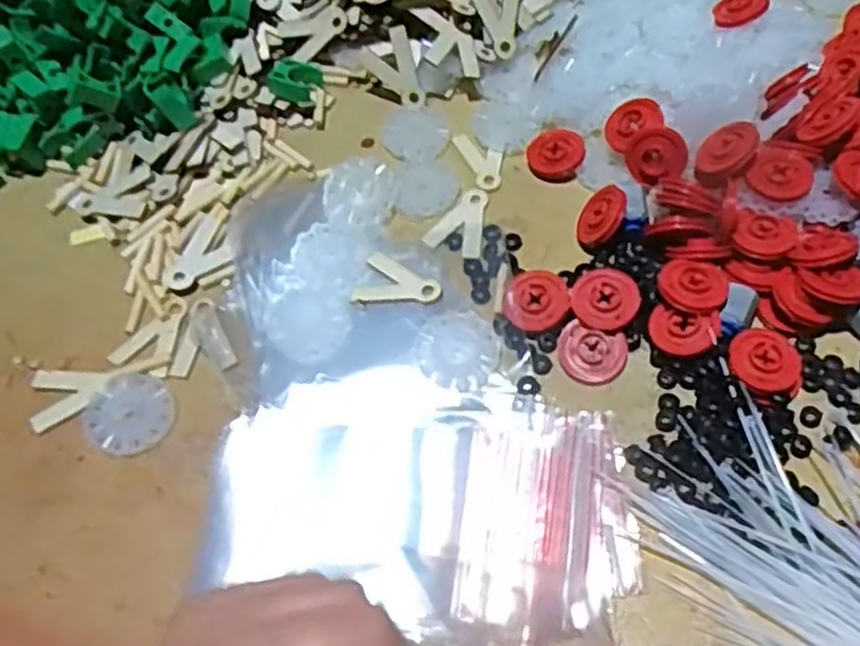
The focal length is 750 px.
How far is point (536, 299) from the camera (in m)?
0.368
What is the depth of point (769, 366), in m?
0.342
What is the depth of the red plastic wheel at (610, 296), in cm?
36.5
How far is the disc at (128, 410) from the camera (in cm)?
35.0
